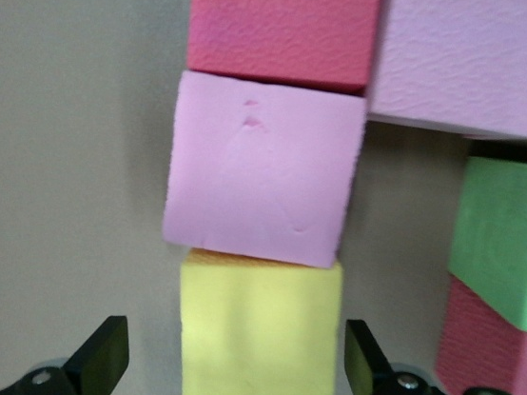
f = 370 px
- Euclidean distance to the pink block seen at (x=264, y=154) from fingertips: 9 cm
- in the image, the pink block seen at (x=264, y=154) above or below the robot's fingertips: above
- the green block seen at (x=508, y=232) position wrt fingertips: right by 11 cm; up by 5 cm; back by 1 cm
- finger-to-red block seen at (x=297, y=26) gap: 13 cm
